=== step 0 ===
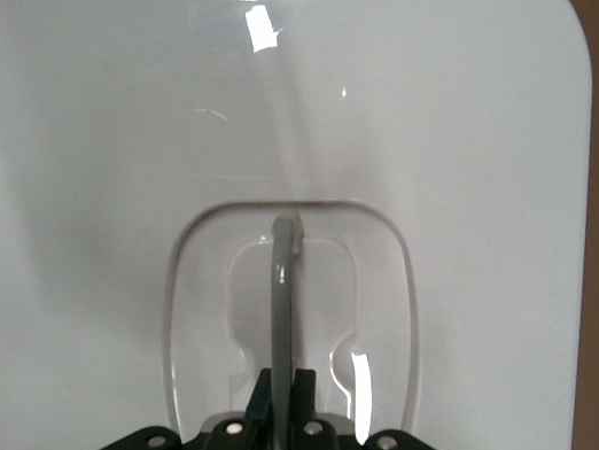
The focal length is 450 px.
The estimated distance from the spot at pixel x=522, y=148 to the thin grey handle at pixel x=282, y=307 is 106 millimeters.
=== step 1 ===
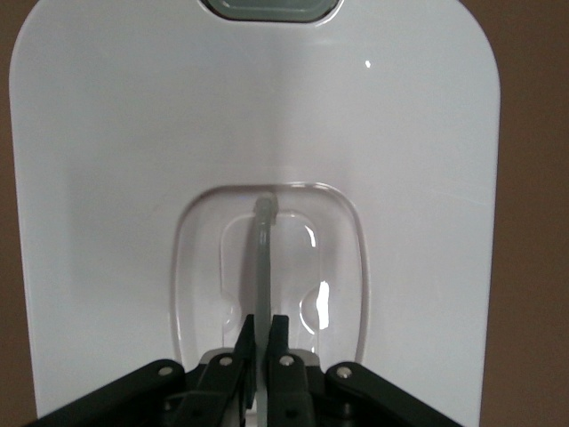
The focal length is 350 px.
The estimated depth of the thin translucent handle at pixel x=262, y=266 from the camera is 173 millimeters.
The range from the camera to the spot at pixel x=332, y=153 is 189 millimeters.
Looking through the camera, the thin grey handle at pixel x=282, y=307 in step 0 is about 154 millimeters away.
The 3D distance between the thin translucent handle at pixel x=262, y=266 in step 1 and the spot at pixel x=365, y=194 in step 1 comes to 71 millimeters.
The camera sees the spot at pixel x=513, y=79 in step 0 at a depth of 161 millimeters.
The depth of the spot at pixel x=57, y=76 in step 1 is 173 millimeters.
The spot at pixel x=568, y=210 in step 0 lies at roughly 165 millimeters from the camera.
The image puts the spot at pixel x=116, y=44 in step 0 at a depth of 159 millimeters.
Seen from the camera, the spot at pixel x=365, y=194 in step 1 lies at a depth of 194 millimeters.
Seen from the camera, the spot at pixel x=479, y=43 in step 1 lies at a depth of 182 millimeters.
